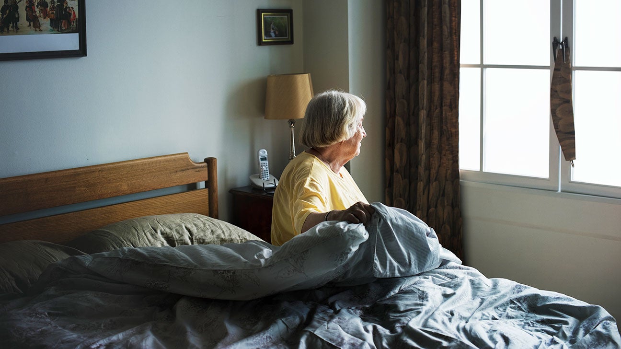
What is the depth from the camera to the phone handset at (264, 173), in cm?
349.4
